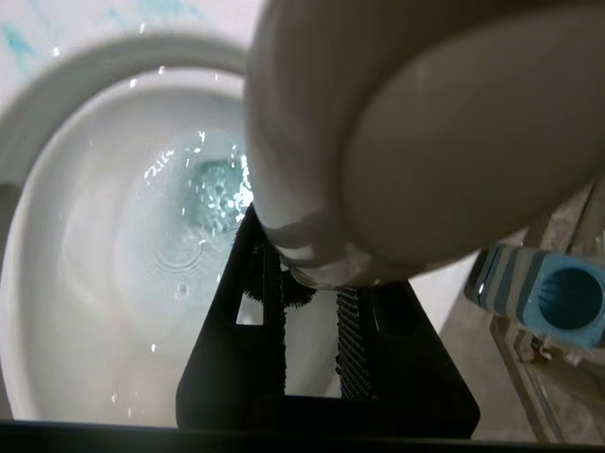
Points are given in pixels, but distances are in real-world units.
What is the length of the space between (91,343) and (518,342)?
60.6 cm

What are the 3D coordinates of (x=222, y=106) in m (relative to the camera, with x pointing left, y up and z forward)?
(0.066, 0.099, 0.330)

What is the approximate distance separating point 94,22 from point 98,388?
307 mm

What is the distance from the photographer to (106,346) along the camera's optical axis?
37.0 cm

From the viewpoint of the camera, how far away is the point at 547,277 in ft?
1.726

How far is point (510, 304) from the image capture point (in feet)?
1.823

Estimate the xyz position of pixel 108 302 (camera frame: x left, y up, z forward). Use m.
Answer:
(0.188, -0.074, 0.379)

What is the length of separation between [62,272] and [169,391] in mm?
151

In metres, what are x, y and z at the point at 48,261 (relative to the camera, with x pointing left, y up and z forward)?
(0.220, -0.030, 0.332)

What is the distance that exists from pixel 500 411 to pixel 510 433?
0.047 metres

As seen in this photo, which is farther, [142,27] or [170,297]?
[170,297]

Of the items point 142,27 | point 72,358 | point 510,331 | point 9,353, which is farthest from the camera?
point 510,331

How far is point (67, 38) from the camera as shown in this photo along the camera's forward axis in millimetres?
232

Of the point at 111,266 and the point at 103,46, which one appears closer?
the point at 103,46

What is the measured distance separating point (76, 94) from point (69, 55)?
1.62 inches

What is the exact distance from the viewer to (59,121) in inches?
11.22

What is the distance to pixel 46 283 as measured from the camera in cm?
33.3

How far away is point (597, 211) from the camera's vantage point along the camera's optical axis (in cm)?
62.8

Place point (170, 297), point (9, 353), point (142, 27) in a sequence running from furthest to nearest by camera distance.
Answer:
point (170, 297), point (9, 353), point (142, 27)

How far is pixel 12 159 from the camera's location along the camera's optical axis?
0.266 meters

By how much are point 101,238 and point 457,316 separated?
1.880 feet

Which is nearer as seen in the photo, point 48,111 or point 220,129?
point 48,111

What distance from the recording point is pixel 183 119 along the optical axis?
34.6 centimetres
